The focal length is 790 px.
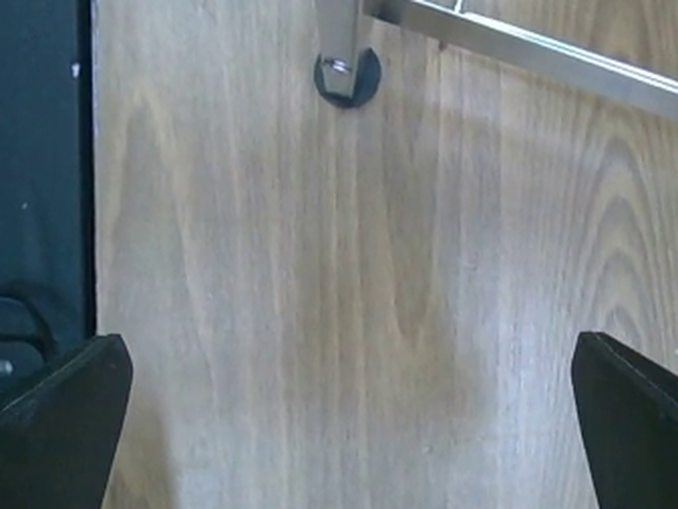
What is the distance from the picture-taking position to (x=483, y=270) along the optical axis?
284 mm

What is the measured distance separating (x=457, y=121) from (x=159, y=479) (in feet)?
0.55

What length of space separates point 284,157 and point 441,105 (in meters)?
0.06

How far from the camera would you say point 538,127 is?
0.28 metres

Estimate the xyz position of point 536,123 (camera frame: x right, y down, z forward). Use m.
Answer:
(0.071, -0.047, 0.281)

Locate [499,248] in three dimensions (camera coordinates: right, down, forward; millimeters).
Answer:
(58, -2, 283)

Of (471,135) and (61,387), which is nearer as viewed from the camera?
(61,387)

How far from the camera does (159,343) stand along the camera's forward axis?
0.946 feet

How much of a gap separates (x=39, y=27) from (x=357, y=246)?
137 millimetres

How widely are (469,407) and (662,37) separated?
0.15 m

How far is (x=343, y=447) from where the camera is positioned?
11.33 inches

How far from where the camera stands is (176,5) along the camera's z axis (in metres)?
0.28

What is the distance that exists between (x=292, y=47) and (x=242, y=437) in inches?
5.57

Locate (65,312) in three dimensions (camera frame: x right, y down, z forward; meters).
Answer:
(-0.098, 0.021, 0.288)

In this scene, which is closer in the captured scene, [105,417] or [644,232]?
[105,417]

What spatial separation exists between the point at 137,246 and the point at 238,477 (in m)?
0.09

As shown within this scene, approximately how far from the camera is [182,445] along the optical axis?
289mm

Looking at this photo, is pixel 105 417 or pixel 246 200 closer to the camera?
pixel 105 417

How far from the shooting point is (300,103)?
0.28m

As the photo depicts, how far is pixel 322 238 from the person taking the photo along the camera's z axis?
28.5 centimetres

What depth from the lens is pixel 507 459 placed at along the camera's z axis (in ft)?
0.94
